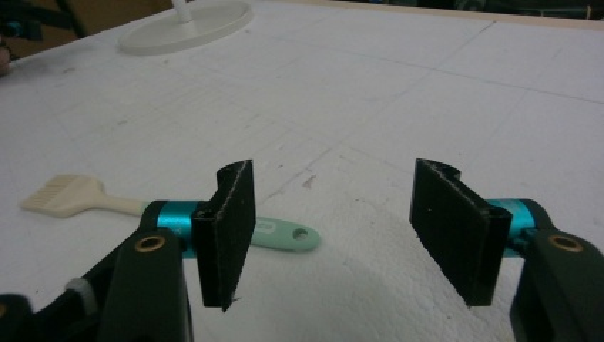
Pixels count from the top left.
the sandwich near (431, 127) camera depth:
Not in view.
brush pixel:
(281, 235)
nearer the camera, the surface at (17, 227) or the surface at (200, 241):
The surface at (200, 241).
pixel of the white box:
Not visible.
